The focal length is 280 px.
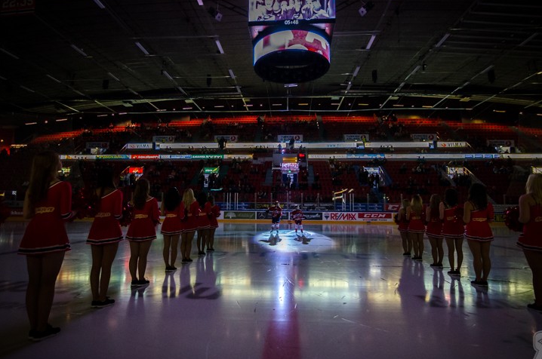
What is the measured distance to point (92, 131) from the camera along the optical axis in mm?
29875

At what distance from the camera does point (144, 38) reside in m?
14.5

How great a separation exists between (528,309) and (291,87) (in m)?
21.0

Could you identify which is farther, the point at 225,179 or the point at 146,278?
the point at 225,179

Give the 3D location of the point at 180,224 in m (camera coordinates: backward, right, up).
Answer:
(-5.81, -1.85, -0.92)

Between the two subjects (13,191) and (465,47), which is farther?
(13,191)

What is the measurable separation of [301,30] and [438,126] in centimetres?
2524

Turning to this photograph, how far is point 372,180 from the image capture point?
21.7 meters

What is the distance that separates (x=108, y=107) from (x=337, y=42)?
2309 centimetres

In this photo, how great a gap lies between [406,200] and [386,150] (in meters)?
19.9

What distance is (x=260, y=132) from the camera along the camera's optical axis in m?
28.7

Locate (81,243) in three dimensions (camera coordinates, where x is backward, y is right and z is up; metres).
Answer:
(-9.78, -6.46, -2.19)

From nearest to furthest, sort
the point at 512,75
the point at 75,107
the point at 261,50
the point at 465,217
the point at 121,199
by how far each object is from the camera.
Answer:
the point at 121,199
the point at 465,217
the point at 261,50
the point at 512,75
the point at 75,107

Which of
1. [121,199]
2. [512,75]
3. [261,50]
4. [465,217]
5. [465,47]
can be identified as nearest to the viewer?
[121,199]

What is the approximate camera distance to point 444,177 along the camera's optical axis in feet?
72.3

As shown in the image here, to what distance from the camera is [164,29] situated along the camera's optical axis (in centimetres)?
1437

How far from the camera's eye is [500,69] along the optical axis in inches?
714

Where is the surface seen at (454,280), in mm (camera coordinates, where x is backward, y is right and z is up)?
(-5106, 3373, -1871)

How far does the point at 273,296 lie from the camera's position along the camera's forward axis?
410 centimetres

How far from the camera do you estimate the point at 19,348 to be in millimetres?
2629

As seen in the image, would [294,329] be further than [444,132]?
No

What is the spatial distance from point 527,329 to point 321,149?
2425 cm

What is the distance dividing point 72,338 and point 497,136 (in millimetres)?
34286
